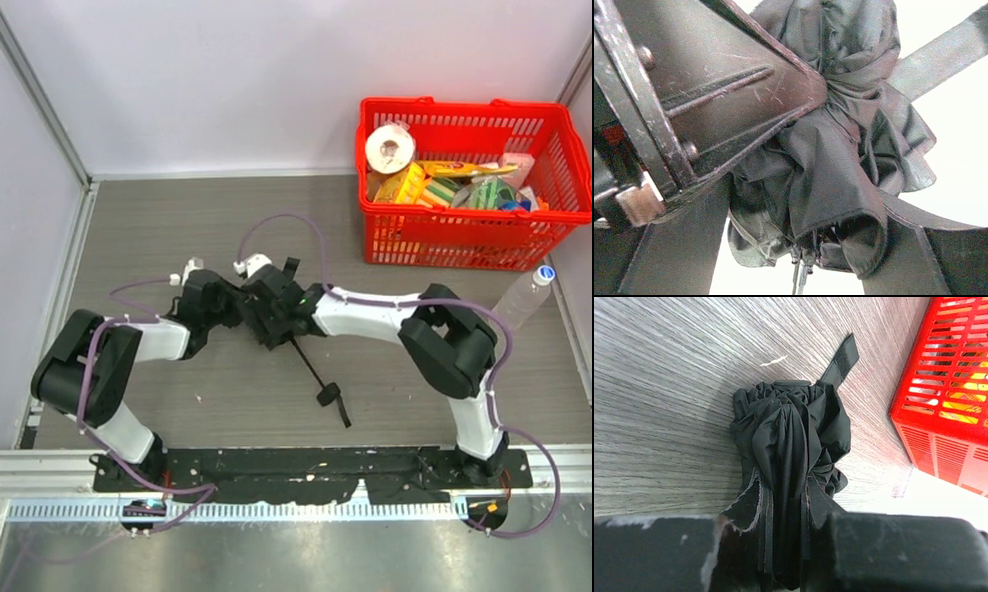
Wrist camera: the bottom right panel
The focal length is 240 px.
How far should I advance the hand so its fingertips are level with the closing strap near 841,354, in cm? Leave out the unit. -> 11.9
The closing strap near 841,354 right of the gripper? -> yes
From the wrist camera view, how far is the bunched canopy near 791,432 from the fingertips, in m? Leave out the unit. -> 0.041
